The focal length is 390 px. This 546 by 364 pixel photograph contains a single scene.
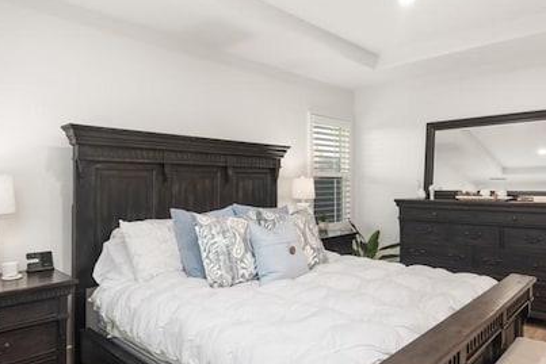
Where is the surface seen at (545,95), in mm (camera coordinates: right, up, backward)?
(2730, 867, -3957)

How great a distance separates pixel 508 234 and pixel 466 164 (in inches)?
37.8

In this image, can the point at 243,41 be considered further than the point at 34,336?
Yes

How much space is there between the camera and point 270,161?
394 cm

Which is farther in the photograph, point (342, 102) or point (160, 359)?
point (342, 102)

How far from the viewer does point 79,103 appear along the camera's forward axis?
9.50ft

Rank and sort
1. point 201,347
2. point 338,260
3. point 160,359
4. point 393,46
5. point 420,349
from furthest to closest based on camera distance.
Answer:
point 393,46
point 338,260
point 160,359
point 201,347
point 420,349

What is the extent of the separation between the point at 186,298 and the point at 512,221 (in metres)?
3.19

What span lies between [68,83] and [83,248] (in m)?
1.18

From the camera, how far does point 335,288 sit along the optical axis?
2244mm

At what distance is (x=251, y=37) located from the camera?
343 centimetres

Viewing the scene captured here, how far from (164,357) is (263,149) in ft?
7.52

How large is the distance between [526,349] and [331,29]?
2.89 metres

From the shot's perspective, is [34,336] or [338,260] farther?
[338,260]

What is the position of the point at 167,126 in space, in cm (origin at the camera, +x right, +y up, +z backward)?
(-91, 48, -341)

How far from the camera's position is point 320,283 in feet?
7.72

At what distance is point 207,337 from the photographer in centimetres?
166

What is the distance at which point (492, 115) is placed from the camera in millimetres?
4261

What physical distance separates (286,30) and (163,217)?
6.04ft

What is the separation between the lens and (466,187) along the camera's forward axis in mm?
4345

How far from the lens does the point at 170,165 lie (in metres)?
3.17

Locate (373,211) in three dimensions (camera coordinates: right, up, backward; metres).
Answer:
(1.33, -0.40, -5.23)

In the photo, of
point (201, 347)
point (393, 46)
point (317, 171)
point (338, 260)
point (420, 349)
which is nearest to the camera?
point (420, 349)
